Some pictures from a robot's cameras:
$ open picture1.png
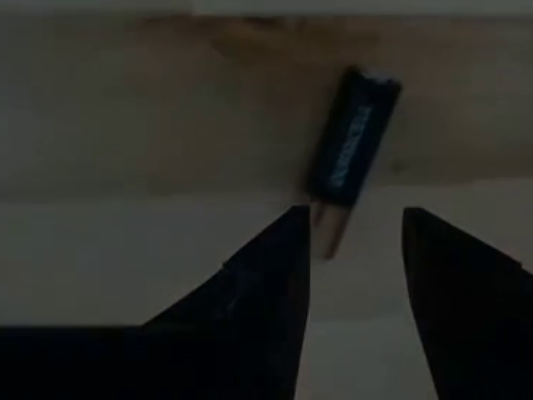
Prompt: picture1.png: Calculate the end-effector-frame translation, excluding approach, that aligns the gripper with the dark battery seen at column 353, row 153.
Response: Shift it 0.1 cm left and 1.1 cm up.

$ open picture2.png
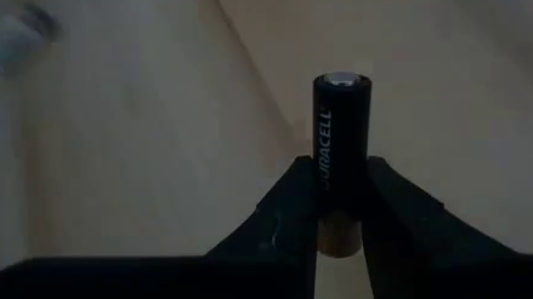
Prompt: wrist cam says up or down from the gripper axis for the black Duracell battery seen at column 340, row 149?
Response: Up, in its own frame.

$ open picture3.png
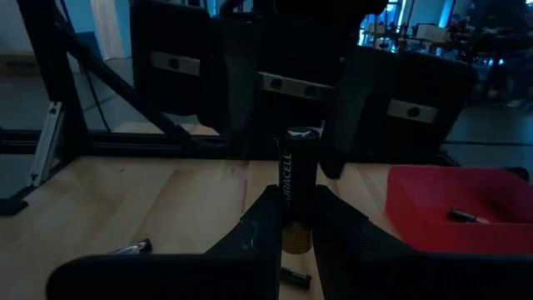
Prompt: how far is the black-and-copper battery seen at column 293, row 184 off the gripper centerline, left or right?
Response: Maybe 0.2 cm left.

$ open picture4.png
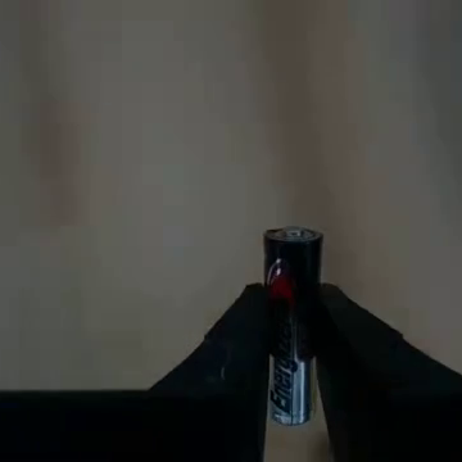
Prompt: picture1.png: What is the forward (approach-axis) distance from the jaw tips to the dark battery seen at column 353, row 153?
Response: About 1.3 cm.

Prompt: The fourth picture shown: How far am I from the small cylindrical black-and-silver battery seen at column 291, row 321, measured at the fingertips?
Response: About 1.9 cm.

